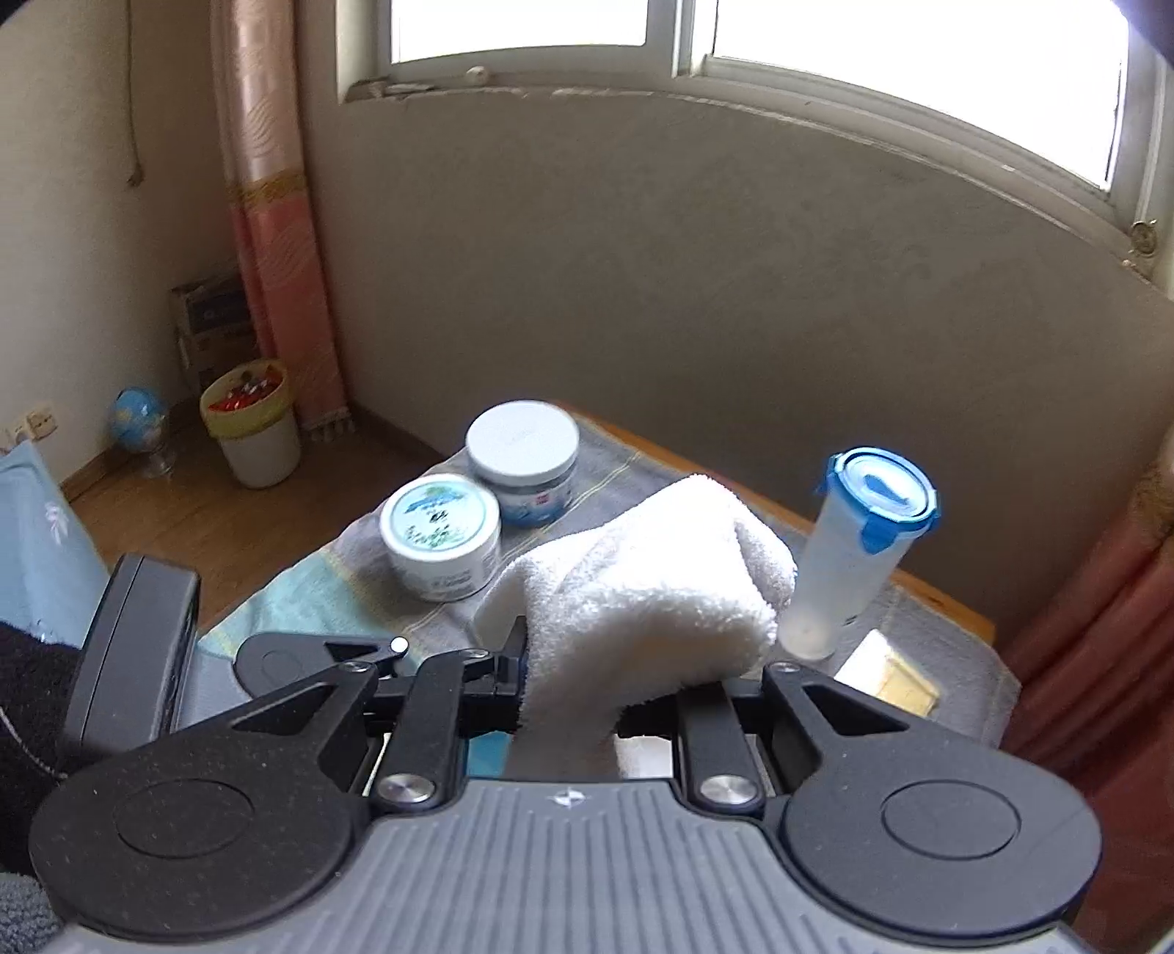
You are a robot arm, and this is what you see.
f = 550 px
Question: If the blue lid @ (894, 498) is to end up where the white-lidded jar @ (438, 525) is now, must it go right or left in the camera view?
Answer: Left.

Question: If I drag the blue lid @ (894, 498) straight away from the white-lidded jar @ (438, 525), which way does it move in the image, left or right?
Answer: Right.

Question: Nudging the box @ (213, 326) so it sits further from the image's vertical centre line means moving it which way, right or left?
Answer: Left.

